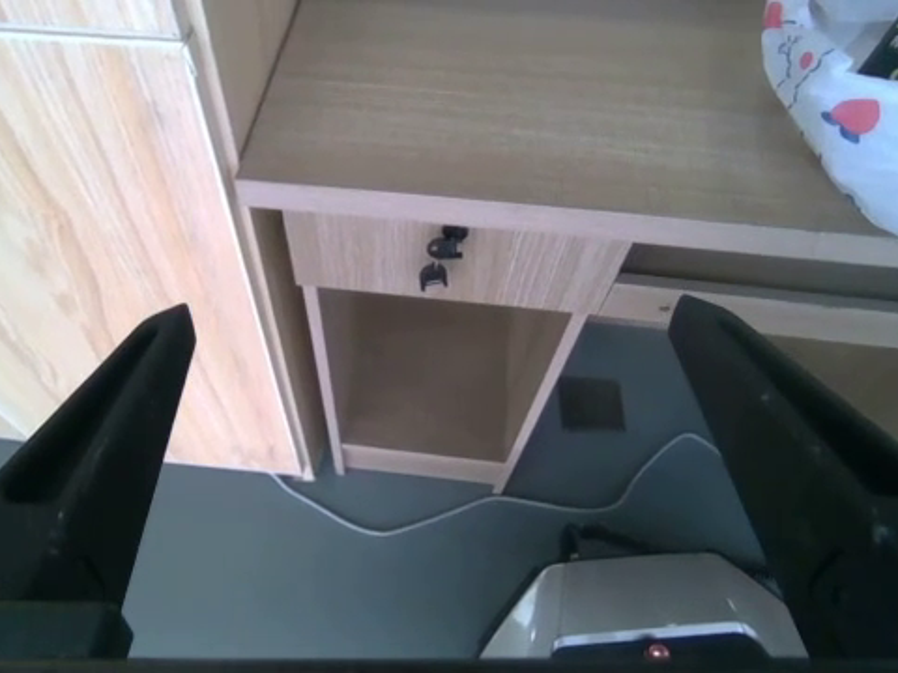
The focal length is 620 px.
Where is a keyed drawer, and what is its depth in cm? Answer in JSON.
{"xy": [524, 270], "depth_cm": 54.5}
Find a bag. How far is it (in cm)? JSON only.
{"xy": [885, 129], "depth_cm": 39.4}
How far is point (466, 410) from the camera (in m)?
1.011
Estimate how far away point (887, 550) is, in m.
0.074
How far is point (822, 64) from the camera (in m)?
0.393
